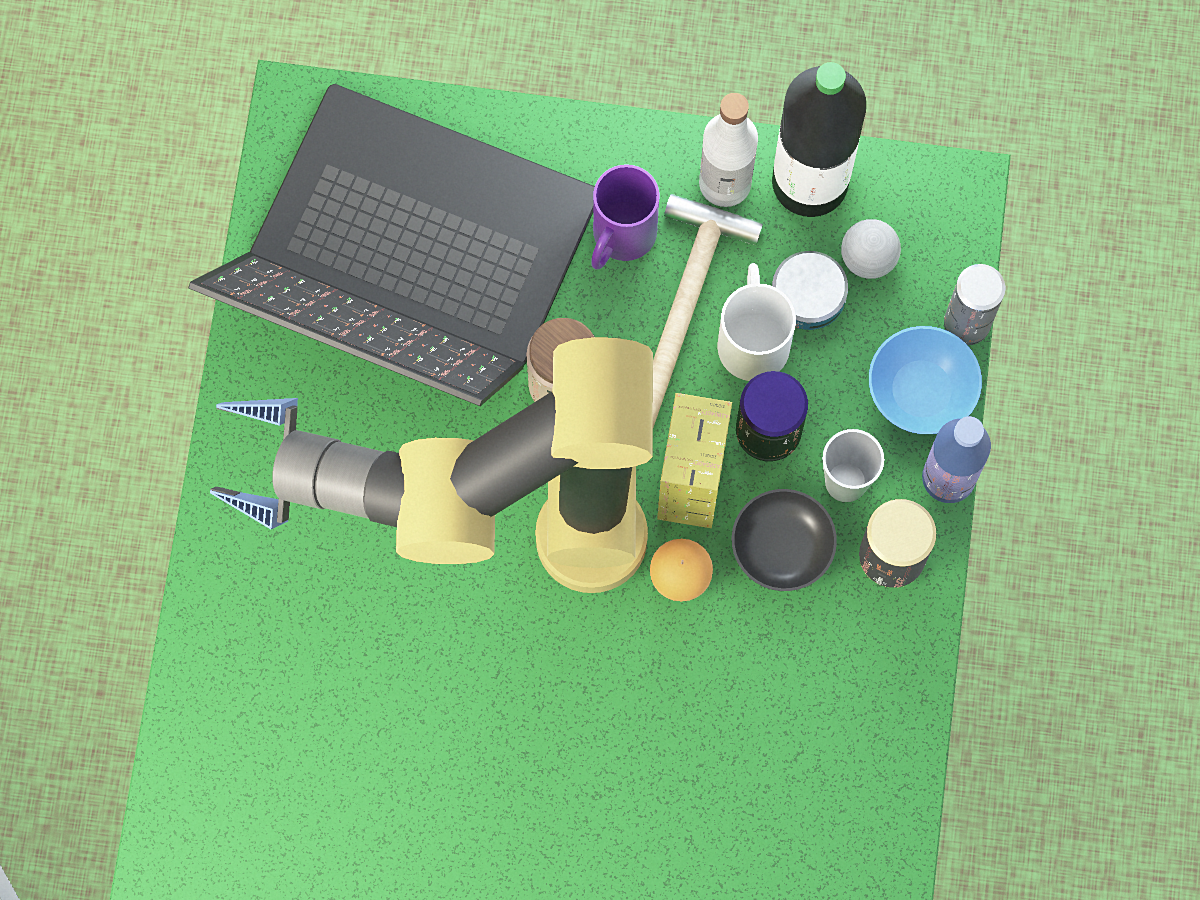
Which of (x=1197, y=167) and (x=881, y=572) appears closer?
(x=881, y=572)

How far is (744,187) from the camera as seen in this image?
3437mm

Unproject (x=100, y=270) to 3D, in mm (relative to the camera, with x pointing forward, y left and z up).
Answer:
(4399, 721, 259)

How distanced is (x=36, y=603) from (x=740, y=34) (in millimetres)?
1316

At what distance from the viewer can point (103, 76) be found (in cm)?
447.9

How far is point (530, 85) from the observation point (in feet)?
14.69

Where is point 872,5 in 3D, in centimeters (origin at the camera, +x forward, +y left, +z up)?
(451.4, -40.3, 65.8)

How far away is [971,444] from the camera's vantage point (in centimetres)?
320.8

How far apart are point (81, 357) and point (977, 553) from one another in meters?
1.30

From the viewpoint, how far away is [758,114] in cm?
446.7

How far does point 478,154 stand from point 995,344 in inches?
45.38

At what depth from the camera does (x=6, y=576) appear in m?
4.28

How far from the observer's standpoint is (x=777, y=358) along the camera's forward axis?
3.36 meters

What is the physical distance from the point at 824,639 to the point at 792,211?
0.50 m

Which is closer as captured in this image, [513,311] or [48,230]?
[513,311]

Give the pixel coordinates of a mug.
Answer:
[624, 214]

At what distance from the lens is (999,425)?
4.34 metres

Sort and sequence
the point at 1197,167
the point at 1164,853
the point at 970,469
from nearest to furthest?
the point at 970,469, the point at 1164,853, the point at 1197,167

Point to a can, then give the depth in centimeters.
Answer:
(897,543), 325.9 centimeters
